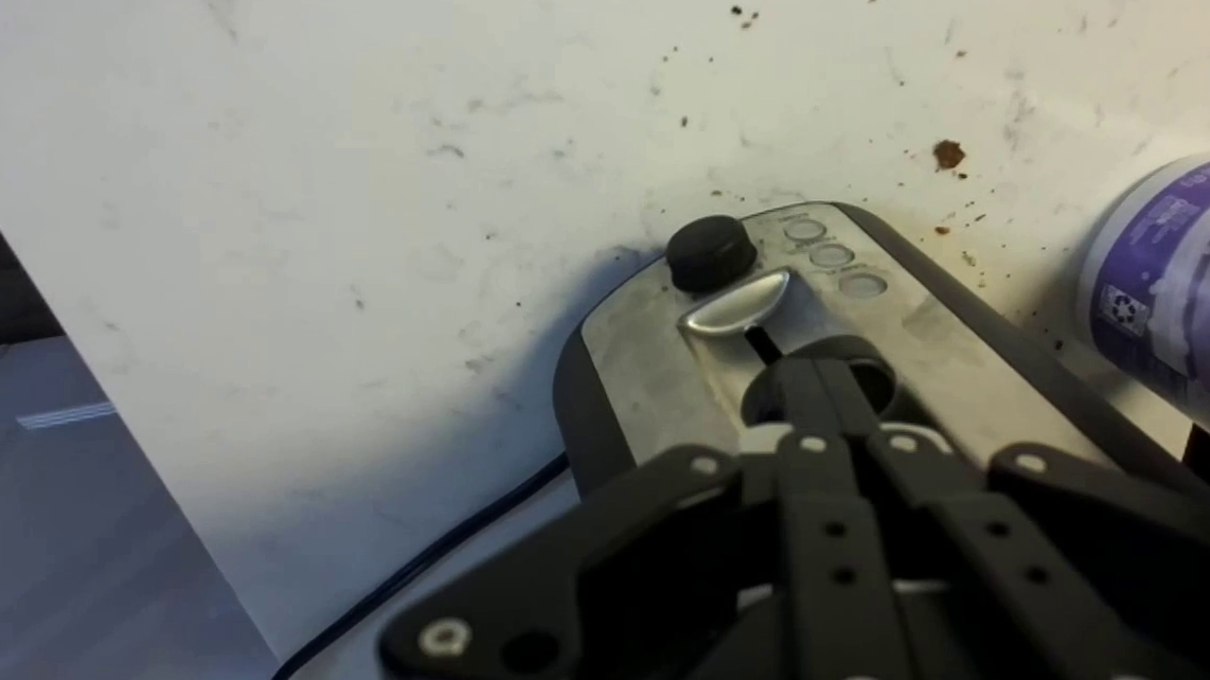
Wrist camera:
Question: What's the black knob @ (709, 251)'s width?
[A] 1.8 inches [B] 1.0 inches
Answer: B

